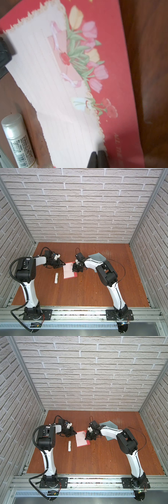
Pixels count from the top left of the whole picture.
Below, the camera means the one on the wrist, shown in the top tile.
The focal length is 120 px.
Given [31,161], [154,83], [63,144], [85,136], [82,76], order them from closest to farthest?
[154,83]
[82,76]
[85,136]
[63,144]
[31,161]

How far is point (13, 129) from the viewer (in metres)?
0.186

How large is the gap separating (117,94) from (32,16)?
0.077 m

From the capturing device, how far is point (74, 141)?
0.371ft

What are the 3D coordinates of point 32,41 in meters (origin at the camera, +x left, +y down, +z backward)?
(0.039, -0.030, -0.103)

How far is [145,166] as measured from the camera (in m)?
0.069

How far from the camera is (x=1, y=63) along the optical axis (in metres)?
0.106

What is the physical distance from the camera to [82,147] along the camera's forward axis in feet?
0.356

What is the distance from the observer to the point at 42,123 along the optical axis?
0.497 feet

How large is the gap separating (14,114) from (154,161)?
0.653 ft

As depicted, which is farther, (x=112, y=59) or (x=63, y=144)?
(x=63, y=144)

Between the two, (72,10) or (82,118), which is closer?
(72,10)

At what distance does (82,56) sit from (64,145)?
9.4 cm

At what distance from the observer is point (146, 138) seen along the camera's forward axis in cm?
6.4

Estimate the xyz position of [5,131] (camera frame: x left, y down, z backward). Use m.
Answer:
(0.109, 0.063, -0.189)

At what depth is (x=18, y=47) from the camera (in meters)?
0.120

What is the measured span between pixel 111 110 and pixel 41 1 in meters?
0.076
